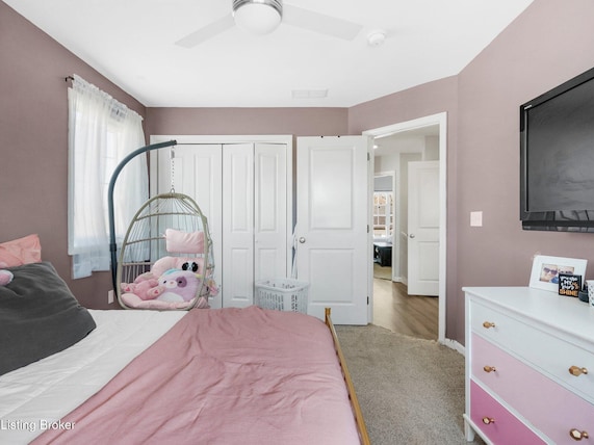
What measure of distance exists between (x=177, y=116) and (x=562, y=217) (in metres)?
3.66

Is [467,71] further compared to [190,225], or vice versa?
[190,225]

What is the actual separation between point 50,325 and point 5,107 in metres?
1.56

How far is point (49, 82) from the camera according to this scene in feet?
6.84

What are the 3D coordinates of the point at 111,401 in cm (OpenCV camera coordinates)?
(-53, 51, 81)

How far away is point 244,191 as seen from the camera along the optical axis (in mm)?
3423

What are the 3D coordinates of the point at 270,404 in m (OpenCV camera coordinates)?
(-0.08, 0.53, 0.82)

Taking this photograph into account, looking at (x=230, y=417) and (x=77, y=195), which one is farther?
(x=77, y=195)

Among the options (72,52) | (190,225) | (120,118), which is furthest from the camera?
(190,225)

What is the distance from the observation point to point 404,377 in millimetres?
2140

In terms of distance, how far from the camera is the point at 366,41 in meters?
2.17

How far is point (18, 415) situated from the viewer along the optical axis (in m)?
0.75

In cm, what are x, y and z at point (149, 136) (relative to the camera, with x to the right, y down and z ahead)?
(-182, -106, 348)

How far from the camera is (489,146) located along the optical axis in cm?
223

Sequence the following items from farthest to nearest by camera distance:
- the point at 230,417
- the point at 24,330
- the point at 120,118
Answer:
the point at 120,118 > the point at 24,330 > the point at 230,417

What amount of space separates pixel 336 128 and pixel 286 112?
25.1 inches

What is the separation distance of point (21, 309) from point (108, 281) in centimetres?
195

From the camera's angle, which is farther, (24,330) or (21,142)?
(21,142)

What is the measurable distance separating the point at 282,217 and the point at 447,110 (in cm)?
201

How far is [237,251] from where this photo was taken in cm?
343

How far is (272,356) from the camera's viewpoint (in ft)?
3.73

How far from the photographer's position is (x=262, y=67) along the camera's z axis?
255cm

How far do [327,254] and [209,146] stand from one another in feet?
6.25
